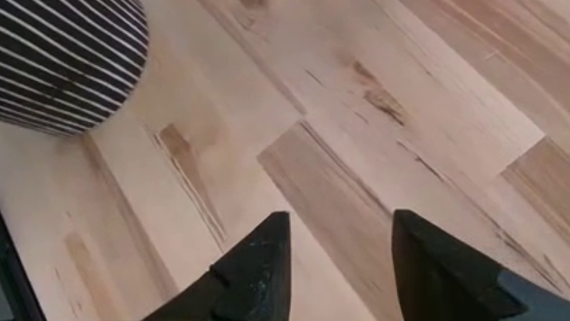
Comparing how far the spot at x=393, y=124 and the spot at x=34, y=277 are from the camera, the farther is the spot at x=34, y=277.
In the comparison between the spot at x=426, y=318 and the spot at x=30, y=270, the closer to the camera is the spot at x=426, y=318.
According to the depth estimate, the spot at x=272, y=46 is 30.8 centimeters from the camera.
